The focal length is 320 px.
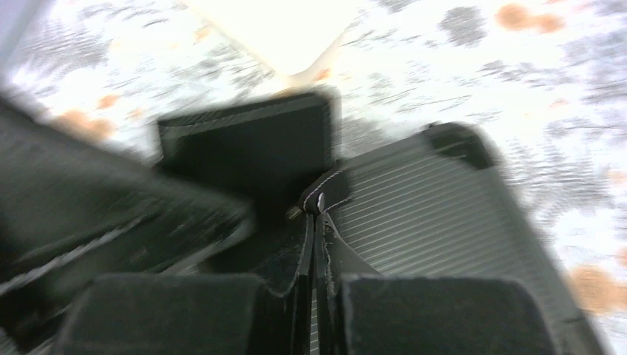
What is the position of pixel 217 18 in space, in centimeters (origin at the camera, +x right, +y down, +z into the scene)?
(-12.8, -21.0, 41.0)

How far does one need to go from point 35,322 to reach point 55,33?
1.640 ft

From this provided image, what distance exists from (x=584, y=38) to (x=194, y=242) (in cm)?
47.5

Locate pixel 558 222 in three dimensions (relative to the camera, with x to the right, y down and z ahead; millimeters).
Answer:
(249, 42, 325)

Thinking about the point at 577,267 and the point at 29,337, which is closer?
the point at 29,337

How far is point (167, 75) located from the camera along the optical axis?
0.403 m

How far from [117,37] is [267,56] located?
21.1 cm

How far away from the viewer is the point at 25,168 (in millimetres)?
88

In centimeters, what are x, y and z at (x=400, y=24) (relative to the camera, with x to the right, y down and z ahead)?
(10.3, -19.3, 39.2)

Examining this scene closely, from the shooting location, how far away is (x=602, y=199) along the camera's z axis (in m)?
0.326

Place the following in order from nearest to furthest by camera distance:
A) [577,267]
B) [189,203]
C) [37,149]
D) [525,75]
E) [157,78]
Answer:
[37,149] < [189,203] < [577,267] < [525,75] < [157,78]

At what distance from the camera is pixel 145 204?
0.352 feet

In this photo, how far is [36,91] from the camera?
414 millimetres

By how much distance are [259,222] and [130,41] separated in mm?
415

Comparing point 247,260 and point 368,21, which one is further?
point 368,21

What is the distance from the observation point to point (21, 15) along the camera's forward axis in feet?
1.525

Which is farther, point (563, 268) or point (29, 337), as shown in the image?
point (563, 268)

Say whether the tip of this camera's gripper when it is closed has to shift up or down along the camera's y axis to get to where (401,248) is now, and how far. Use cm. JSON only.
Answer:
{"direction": "down", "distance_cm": 3.1}

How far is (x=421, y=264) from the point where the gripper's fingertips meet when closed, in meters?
0.118

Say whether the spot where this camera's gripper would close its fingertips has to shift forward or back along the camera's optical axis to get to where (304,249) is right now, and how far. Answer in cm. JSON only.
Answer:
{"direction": "back", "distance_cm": 5.1}

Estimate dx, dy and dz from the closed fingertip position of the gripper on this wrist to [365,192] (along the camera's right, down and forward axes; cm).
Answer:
(3.9, -0.9, 9.8)

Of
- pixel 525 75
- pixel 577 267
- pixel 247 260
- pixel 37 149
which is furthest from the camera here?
pixel 525 75

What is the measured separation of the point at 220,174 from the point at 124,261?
0.144ft

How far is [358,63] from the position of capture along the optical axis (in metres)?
0.384

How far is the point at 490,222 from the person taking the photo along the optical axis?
23.2 centimetres

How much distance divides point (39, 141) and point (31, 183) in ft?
0.045

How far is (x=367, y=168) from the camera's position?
0.828 feet
